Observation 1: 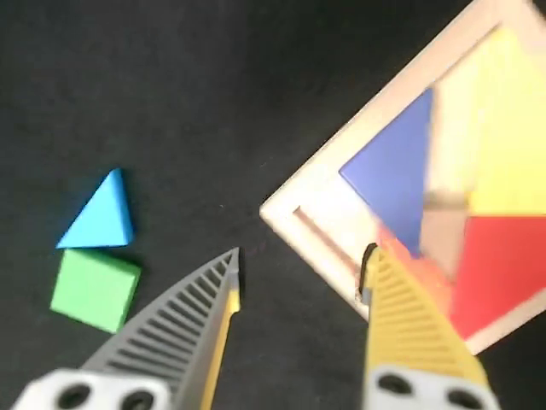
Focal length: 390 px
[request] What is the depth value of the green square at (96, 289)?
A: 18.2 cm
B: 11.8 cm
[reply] A: 18.2 cm
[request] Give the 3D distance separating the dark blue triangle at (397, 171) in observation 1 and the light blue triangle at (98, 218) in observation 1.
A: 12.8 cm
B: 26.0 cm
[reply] A: 12.8 cm
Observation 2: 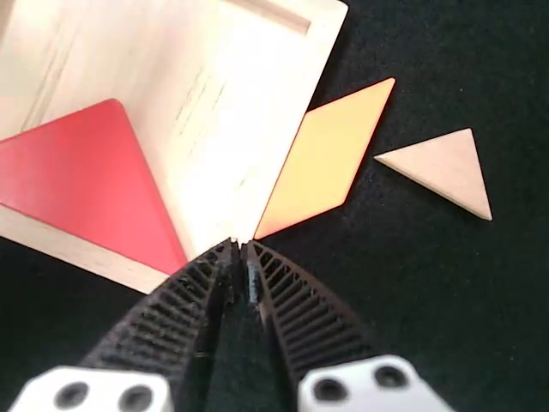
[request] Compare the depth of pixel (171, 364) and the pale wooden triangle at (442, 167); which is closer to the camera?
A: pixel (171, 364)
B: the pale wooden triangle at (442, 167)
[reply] A: pixel (171, 364)
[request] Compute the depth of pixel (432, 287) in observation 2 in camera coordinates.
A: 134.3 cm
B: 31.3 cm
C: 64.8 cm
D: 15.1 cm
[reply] D: 15.1 cm
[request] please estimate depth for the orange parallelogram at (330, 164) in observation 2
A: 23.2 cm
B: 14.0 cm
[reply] B: 14.0 cm
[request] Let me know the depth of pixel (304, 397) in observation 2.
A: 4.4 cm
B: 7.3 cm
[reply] B: 7.3 cm
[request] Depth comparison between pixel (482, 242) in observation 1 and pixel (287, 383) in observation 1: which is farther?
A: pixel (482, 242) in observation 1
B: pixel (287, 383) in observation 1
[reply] B: pixel (287, 383) in observation 1
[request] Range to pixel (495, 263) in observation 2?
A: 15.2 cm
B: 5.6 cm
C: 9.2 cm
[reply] A: 15.2 cm
